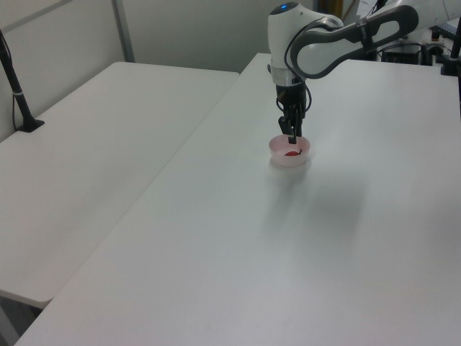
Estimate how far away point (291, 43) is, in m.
1.007
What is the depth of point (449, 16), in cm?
85.3
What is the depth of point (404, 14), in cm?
83.9
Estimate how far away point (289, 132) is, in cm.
114.1
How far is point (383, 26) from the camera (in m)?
0.856
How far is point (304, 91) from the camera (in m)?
1.103
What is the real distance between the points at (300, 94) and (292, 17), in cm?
19.5
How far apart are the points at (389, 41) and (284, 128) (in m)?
0.346
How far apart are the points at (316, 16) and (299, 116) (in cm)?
27.7
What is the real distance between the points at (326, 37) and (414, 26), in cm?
16.6
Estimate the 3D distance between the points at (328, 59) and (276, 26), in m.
0.160
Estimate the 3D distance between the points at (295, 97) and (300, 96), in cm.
1.2
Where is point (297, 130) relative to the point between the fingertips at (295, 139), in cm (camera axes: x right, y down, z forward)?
0.4, -2.6, -0.1
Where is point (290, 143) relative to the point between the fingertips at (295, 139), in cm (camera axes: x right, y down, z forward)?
-1.7, 1.1, -2.2
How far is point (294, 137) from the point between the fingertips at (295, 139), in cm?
3.4
